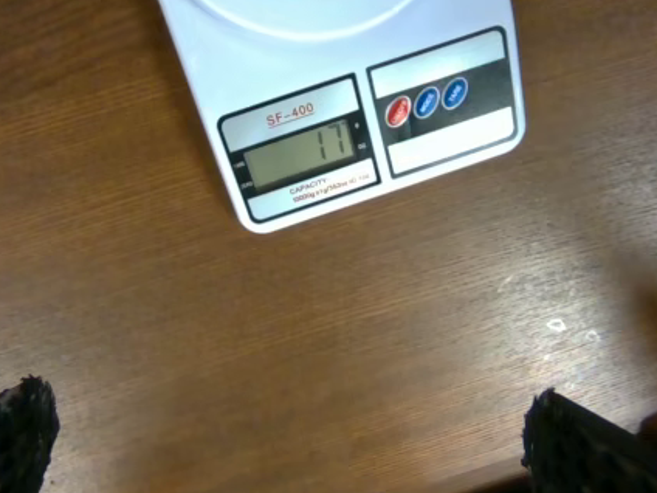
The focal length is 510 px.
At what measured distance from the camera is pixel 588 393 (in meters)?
0.330

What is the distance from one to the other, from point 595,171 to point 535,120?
1.89 inches

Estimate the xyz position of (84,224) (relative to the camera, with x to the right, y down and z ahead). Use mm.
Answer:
(-127, -12, 254)

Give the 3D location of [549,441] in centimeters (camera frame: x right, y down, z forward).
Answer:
(4.0, 3.6, 9.5)

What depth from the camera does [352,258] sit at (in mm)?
282

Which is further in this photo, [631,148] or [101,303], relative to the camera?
[631,148]

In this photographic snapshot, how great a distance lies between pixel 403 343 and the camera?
0.301m

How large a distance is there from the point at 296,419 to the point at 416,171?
0.163 m

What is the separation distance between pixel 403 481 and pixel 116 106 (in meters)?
0.282

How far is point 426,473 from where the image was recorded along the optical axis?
329 millimetres

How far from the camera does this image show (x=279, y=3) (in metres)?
0.207

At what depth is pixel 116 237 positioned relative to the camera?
259mm

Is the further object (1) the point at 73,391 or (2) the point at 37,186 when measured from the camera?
(1) the point at 73,391

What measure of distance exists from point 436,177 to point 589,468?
0.680 feet

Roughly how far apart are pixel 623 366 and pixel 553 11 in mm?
219

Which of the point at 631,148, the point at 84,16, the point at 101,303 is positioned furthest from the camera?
the point at 631,148

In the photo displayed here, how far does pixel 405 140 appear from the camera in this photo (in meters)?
0.250

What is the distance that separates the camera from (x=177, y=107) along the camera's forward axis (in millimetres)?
246

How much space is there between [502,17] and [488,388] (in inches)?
8.33

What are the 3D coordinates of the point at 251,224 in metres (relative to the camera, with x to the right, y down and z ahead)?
(-0.039, -0.011, 0.252)

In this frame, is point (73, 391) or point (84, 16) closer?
point (84, 16)

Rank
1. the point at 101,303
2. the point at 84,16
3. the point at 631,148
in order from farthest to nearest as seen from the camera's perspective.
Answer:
the point at 631,148
the point at 101,303
the point at 84,16

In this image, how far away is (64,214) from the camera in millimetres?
252
